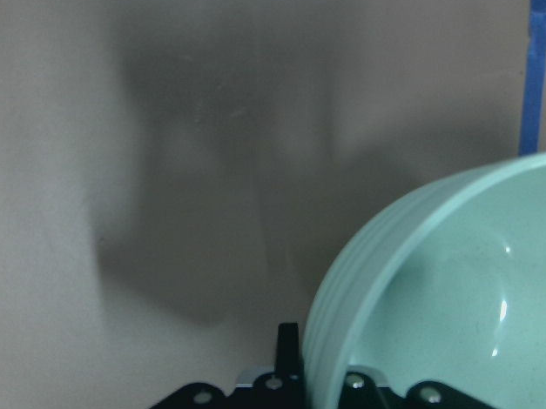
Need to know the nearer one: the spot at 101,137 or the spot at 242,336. The spot at 101,137.
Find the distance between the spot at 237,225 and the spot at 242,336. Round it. 5 centimetres.
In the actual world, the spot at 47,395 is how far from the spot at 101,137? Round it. 11 centimetres.
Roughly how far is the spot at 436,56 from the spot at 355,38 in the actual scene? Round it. 4 centimetres.
